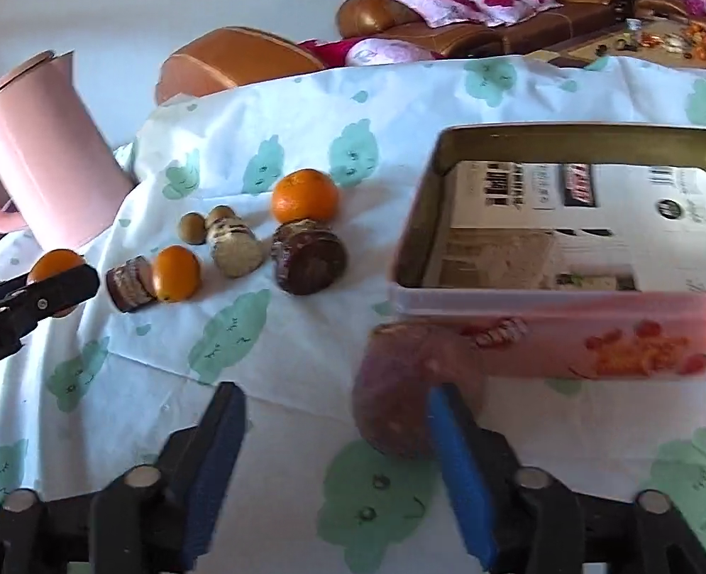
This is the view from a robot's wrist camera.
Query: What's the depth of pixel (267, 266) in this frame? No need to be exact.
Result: 29 cm.
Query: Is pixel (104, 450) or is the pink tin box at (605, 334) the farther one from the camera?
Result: Pixel (104, 450).
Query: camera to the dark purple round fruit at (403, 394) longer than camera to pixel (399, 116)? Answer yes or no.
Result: No.
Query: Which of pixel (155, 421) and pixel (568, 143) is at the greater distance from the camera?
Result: Pixel (568, 143).
